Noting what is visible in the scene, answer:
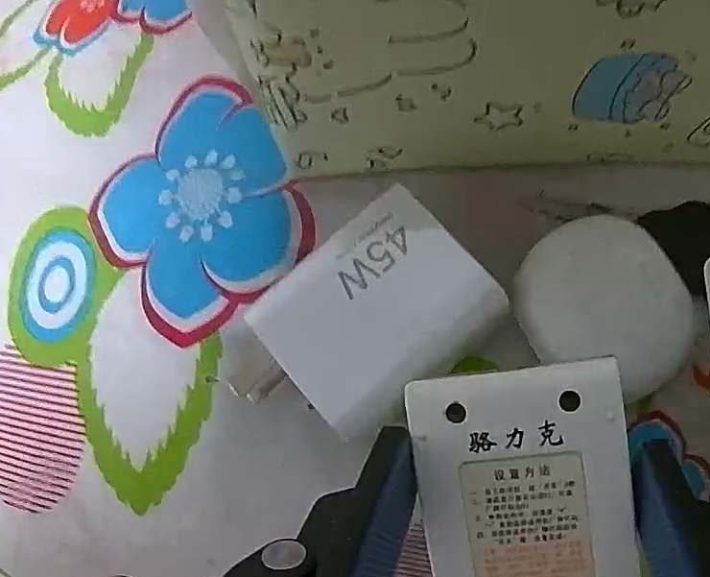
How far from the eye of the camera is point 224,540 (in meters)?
0.163

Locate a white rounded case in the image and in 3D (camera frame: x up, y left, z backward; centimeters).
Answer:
[603,296], at (-0.2, -6.6, -14.6)

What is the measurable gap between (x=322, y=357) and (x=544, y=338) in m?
0.058

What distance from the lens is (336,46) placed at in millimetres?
124

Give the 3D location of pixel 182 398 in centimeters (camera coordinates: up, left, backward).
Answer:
(-3.3, 5.5, -17.8)

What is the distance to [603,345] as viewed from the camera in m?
0.142

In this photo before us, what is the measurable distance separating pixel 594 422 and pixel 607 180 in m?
0.100

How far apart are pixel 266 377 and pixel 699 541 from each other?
13.2 centimetres

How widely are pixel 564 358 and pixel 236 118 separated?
0.138 m

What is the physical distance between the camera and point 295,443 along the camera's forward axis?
0.550 feet

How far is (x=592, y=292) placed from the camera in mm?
147

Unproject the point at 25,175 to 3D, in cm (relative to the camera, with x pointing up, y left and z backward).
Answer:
(4.5, 14.2, -21.7)

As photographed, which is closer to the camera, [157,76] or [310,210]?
[310,210]

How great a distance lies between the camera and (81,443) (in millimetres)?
180

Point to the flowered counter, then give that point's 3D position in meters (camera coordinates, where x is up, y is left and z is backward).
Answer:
[63, 160], at (0.049, 0.121, -0.214)

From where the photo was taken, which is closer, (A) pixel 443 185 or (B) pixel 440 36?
(B) pixel 440 36

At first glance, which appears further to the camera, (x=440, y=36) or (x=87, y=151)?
(x=87, y=151)

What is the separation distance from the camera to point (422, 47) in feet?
0.402

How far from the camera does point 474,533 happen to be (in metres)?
0.109
